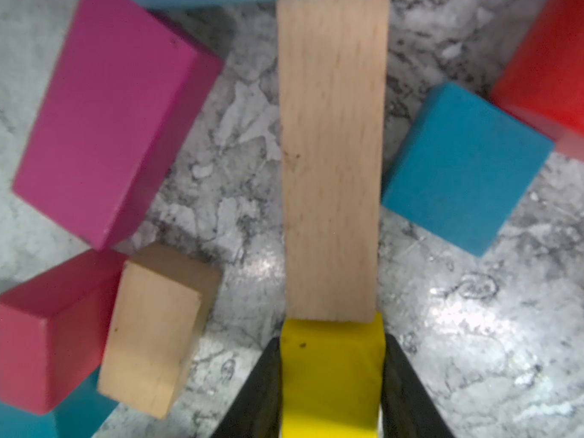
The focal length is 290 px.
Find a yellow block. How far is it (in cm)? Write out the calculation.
Pixel: (324, 367)
Edges: (282, 375), (382, 375)
Span in the image = 382 - 282 = 100 px
Real span ~ 2.7 cm
Distance = focal length * real span / span in the image = 290 * 2.7 / 100 = 7.8 cm
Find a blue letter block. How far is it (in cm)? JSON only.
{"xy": [464, 170], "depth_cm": 6.1}
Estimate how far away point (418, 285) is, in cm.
8.5
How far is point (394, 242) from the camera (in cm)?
8.3
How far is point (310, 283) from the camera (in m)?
0.073
